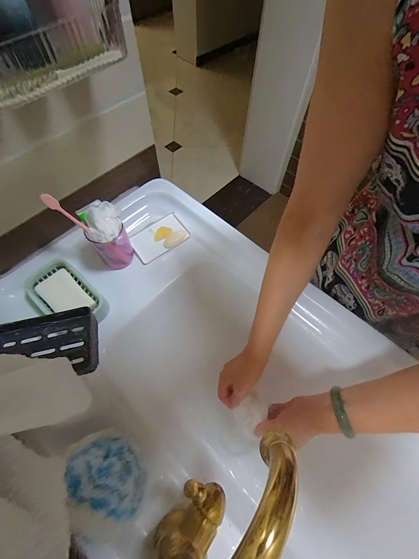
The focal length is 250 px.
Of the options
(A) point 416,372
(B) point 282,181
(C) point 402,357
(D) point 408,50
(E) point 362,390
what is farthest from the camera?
(B) point 282,181

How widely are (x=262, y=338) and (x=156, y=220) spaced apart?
1.095ft

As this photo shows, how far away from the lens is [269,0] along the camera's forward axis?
1.09 metres

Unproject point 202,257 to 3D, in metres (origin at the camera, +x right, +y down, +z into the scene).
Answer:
(-0.015, -0.045, 0.515)

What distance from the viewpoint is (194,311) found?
1.755ft

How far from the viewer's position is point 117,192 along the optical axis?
56.0cm

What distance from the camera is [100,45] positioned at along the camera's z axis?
0.970ft

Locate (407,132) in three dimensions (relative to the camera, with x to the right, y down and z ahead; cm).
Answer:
(17.8, -13.3, 22.5)

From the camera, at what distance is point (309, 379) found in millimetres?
484

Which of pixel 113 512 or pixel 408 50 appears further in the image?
pixel 113 512

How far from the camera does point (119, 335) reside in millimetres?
473

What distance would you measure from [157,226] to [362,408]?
18.83 inches

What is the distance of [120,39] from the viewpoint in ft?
0.97

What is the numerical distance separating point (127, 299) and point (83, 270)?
106 millimetres

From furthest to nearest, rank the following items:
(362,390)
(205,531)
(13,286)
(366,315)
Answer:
(366,315) > (13,286) > (362,390) > (205,531)

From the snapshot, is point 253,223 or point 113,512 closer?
point 113,512

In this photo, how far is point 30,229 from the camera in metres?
0.45

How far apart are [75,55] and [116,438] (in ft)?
1.55

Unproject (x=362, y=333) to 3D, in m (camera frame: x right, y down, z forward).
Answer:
(0.270, 0.095, 0.441)

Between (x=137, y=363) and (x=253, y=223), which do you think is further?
(x=253, y=223)

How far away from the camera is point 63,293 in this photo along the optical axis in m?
0.45

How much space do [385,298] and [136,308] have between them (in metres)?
0.53

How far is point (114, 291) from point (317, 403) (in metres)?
0.40
